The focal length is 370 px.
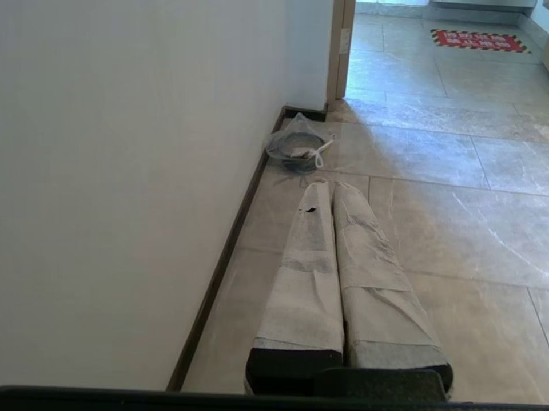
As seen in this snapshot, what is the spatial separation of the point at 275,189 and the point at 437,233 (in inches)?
20.41

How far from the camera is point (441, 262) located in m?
0.978

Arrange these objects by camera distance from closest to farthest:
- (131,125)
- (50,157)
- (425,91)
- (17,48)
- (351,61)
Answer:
(17,48)
(50,157)
(131,125)
(425,91)
(351,61)

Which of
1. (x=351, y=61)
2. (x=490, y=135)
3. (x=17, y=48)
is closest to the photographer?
(x=17, y=48)

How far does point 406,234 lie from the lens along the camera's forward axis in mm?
1060

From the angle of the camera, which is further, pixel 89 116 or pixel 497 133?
pixel 497 133

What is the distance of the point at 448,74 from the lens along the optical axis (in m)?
2.018

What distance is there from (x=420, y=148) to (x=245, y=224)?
2.532ft

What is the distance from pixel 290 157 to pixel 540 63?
1.965m

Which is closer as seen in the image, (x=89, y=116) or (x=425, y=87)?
(x=89, y=116)

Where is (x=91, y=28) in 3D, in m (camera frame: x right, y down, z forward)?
(-0.189, -0.183, 0.396)

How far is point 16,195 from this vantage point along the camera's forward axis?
334 mm

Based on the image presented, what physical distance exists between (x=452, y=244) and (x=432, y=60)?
62.00 inches

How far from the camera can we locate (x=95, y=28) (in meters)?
0.401

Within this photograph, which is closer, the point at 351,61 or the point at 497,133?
the point at 497,133

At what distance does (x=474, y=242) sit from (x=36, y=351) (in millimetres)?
1041

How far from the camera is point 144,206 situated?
0.551m

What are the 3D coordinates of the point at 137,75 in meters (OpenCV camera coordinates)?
(-0.176, -0.167, 0.490)

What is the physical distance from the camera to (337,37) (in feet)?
4.858

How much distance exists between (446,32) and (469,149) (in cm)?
166.3

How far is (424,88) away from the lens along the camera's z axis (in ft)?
6.104

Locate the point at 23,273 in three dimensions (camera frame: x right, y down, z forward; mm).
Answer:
(-229, 63, 351)

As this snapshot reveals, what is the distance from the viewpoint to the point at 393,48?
7.663 feet
